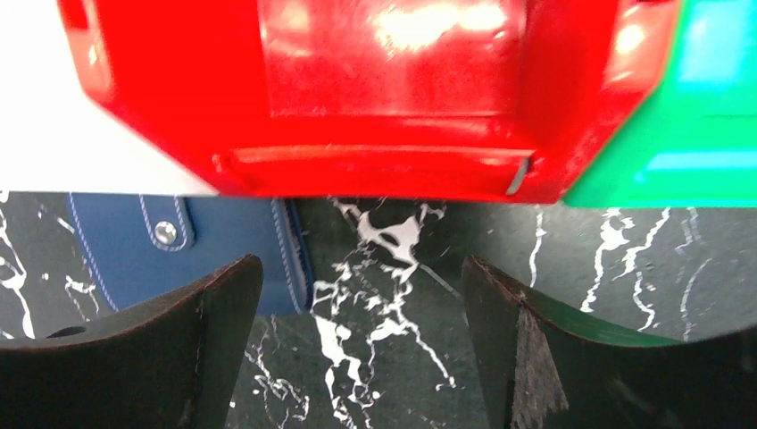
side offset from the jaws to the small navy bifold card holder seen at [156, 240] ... 9.0 centimeters to the left
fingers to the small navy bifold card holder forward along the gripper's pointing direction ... 2.0 centimeters
